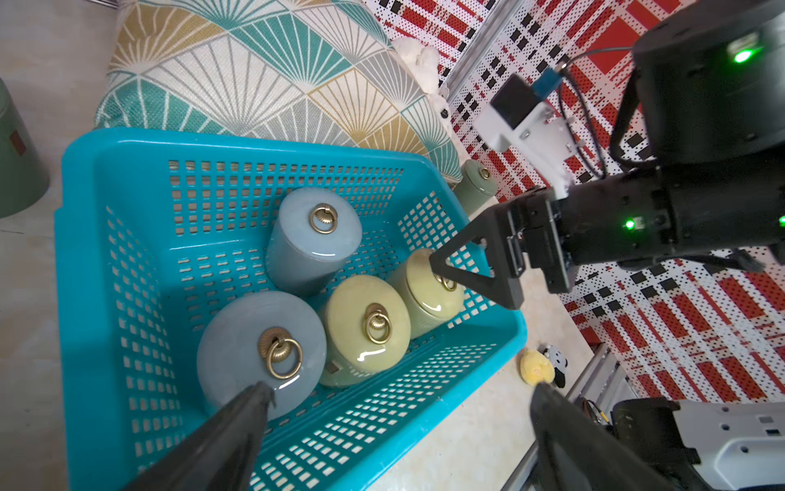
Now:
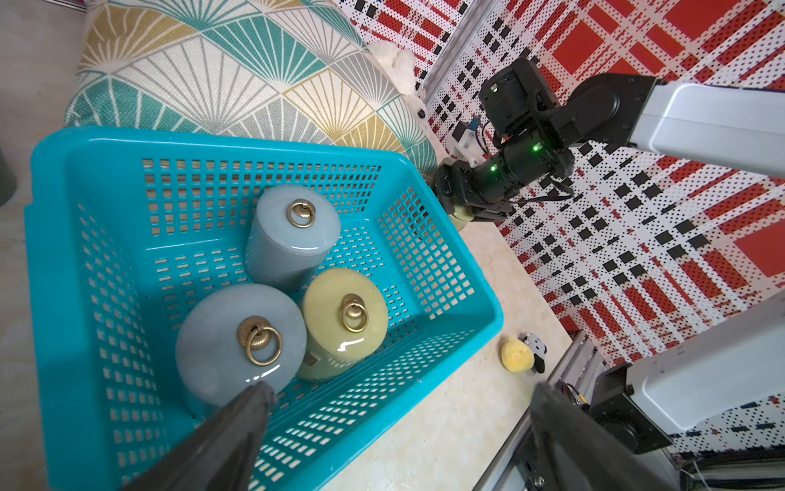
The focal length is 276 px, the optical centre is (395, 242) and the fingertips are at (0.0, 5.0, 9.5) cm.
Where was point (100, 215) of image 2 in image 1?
[127, 215]
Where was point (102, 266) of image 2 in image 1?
[127, 269]
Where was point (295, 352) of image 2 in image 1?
[315, 363]
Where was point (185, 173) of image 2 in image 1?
[210, 174]
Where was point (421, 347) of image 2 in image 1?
[440, 358]
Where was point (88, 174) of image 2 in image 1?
[116, 175]
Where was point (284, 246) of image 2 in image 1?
[305, 252]
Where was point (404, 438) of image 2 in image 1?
[419, 450]
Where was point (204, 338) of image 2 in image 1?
[225, 346]
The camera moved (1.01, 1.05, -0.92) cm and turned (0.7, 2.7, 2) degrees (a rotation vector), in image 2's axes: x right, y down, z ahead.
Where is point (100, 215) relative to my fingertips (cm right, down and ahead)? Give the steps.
In image 1: (127, 215)
Lens distortion: small, but non-square pixels can throw off triangulation
Depth ~ 20.6 cm
Right of the camera = (x - centre x) * depth / focal length = (100 - 395) * 20.6 / 276 = -22.0 cm
Down from the camera = (y - centre y) * depth / focal length = (215 - 242) * 20.6 / 276 = -2.0 cm
Offset = (right, down, depth) - fingertips = (-22.0, -2.0, 20.6) - (0.0, 5.0, 9.5) = (-22.0, -7.0, 11.1) cm
Is that point where the fingertips would close? no
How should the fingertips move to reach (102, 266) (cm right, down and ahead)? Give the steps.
In image 1: (127, 269)
Lens distortion: small
With the camera's turn undone = (127, 269) rotated by (-0.7, -2.7, -2) degrees = (101, 284)
Shift in y = 284 - 266 = 18 px
Pixels from centre = 284 - 242 = 42 px
Depth = (focal length * move down - pixels from centre * move ahead) / shift = (276 * 1.05 - 42 * (-0.92)) / 18 = (289.8 - (-38.64)) / 18 = 328.44 / 18 = 18.2 cm
Right of the camera = (x - centre x) * depth / focal length = (102 - 395) * 18.2 / 276 = -19.3 cm
Down from the camera = (y - centre y) * depth / focal length = (266 - 242) * 18.2 / 276 = 1.6 cm
Offset = (right, down, depth) - fingertips = (-19.3, 1.6, 18.2) - (0.0, 5.0, 9.5) = (-19.3, -3.4, 8.7) cm
Is that point where the fingertips would close? no
